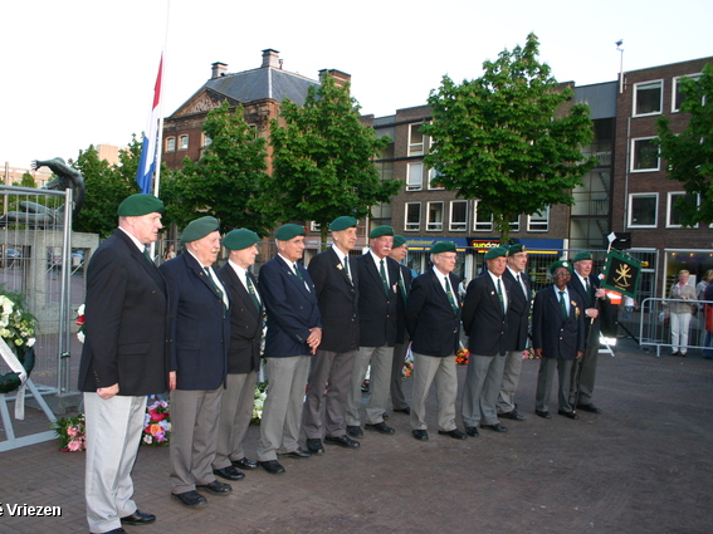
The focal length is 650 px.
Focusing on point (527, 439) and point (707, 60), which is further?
point (707, 60)

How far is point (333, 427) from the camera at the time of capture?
6.66m

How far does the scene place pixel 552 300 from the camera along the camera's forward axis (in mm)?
8512

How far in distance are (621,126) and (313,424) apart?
3403cm

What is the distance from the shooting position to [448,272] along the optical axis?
23.9 ft

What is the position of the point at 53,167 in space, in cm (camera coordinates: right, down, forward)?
(-441, -145, 936)

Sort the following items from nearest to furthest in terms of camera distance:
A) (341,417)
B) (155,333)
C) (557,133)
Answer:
(155,333) < (341,417) < (557,133)

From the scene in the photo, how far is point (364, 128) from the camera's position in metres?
29.3

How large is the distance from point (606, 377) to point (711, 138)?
8813mm

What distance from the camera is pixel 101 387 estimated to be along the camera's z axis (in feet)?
13.3

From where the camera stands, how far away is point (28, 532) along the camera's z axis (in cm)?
426

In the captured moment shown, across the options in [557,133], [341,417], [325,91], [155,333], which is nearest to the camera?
[155,333]

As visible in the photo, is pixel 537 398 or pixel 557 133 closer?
pixel 537 398

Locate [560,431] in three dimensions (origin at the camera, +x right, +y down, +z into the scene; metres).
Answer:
(2.40, 1.94, 7.71)

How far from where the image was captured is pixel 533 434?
24.7ft

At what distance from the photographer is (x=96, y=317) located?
13.2 ft

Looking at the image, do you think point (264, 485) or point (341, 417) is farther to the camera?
point (341, 417)

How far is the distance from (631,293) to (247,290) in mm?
5593

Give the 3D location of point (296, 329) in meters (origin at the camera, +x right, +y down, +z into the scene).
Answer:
(-0.55, 0.57, 5.85)

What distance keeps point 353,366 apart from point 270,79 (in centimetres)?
4601

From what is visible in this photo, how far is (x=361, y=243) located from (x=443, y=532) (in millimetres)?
40259

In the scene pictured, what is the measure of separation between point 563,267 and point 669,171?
1209 centimetres

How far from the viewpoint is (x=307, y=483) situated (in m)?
5.46
